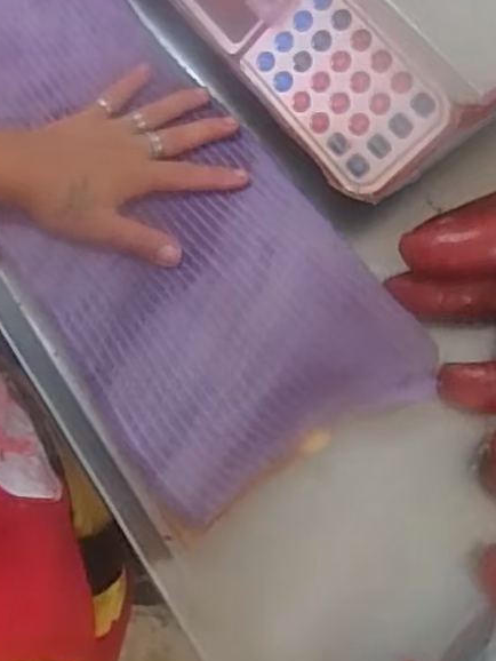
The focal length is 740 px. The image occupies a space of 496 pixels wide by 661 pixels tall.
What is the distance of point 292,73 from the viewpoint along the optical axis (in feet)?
1.554

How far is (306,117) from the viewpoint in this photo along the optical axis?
0.472 metres

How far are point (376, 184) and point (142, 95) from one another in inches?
7.13

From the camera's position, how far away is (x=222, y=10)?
493mm

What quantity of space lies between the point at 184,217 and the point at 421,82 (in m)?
0.174

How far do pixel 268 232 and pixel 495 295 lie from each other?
5.80 inches

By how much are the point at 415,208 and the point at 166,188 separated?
0.182m

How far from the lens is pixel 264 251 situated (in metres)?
0.490

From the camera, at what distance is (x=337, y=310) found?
0.481 meters

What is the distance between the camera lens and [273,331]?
0.477 m

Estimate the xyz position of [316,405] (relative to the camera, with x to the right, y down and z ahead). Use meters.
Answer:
(0.040, 0.042, 0.469)

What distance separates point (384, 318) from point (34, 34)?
32.7 cm

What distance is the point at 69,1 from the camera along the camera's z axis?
53.2cm

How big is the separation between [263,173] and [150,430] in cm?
19.2

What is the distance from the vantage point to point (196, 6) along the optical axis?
49.9 cm

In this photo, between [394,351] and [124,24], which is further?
[124,24]

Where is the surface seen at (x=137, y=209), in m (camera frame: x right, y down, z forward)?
(-0.074, -0.082, 0.485)

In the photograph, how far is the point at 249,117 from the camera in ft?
1.721

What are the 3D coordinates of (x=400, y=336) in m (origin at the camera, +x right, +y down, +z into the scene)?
(0.094, 0.001, 0.478)
